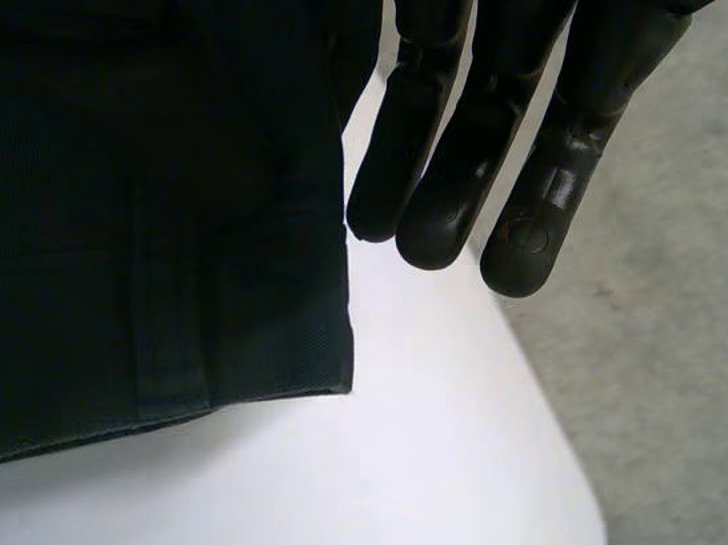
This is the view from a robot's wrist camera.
> dist the spot at (650,276) to the spot at (711,315)? In cm, please. Just the number.
6.6
> what is distance of the spot at (667,380) to the camera
In cm, please. Just the number.
54.2
> How far off is the spot at (590,347) from whoever took this picture? In cm, please. Just the number.
57.1
> Depth to the spot at (632,195), please. In cm, please. Just the number.
52.7
> what is distance between the spot at (638,359) and the spot at (667,380)
In cm, please. Just the number.
3.4
> distance from camera to the spot at (650,276)? In cm, please. Just the number.
53.3
